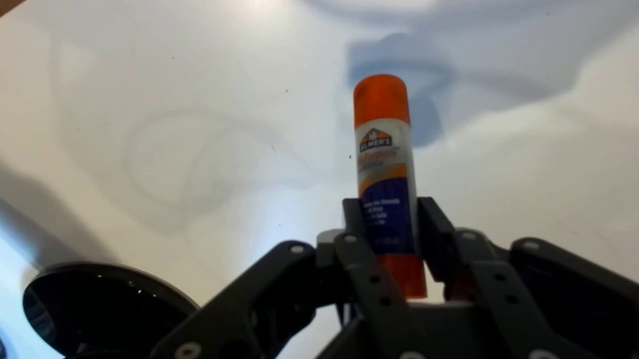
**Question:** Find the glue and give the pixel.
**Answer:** (384, 164)

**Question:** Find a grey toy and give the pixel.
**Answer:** I can't answer that: there isn't a grey toy in the photo.

